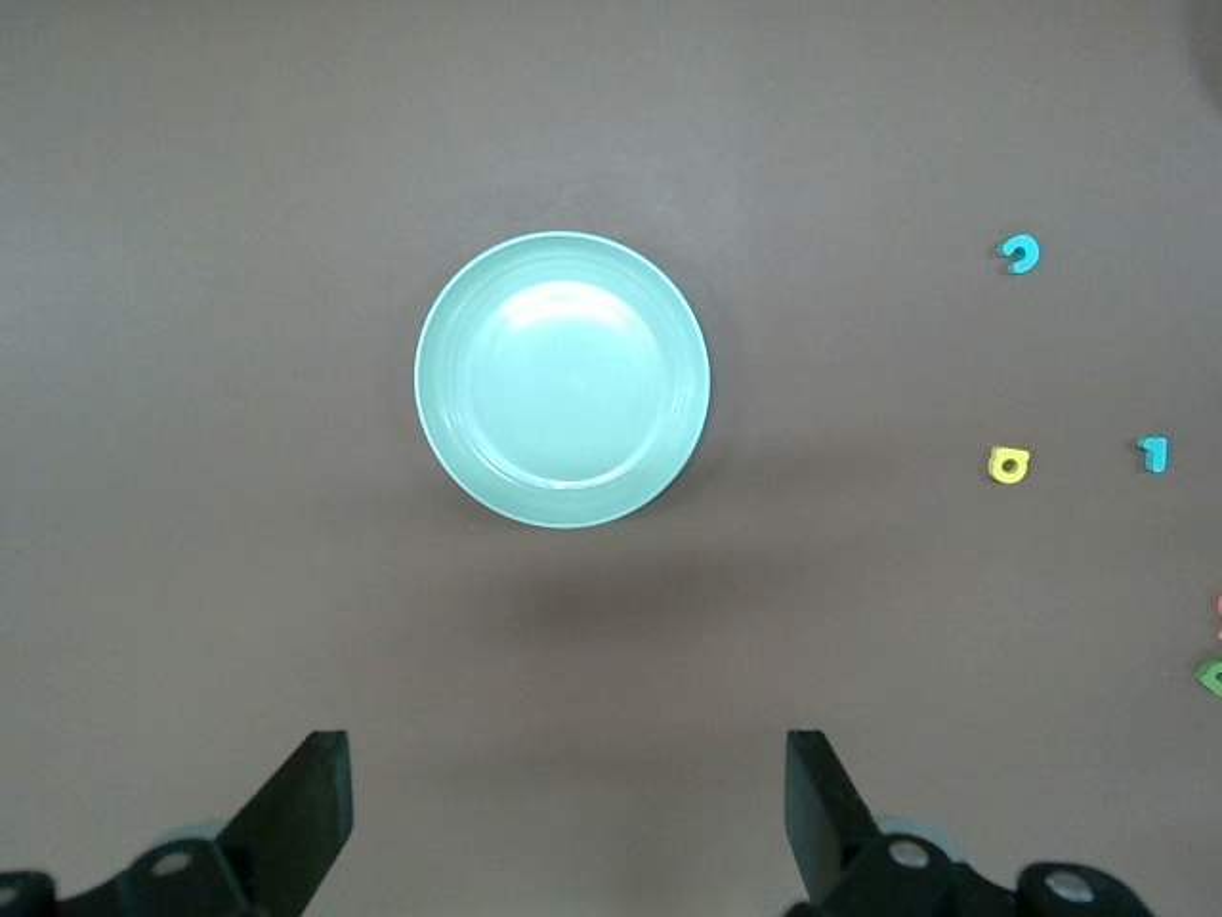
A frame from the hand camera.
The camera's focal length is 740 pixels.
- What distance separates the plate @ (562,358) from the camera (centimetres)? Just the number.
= 51.2
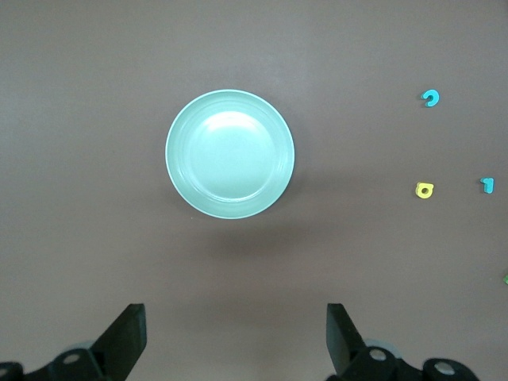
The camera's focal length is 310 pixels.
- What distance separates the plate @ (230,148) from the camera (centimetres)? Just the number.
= 48.8
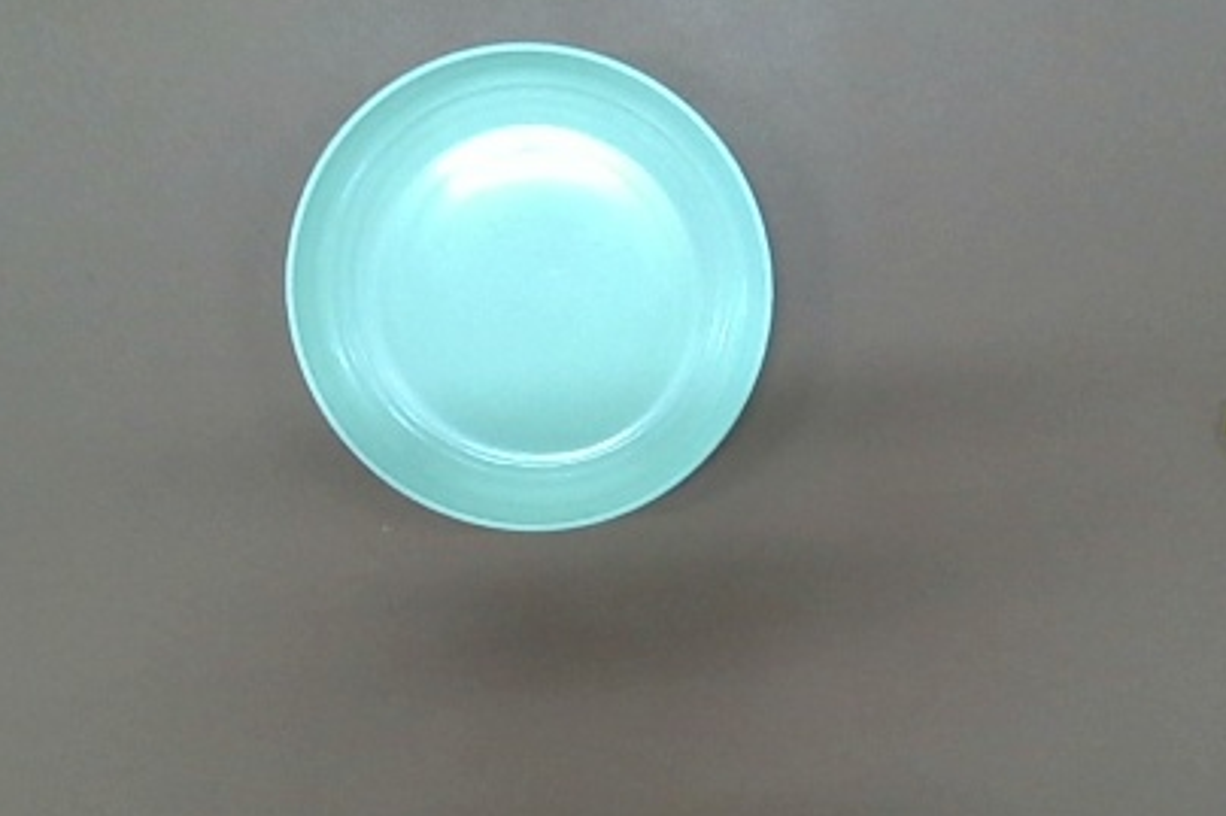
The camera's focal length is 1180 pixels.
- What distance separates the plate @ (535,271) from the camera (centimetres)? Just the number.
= 49.5
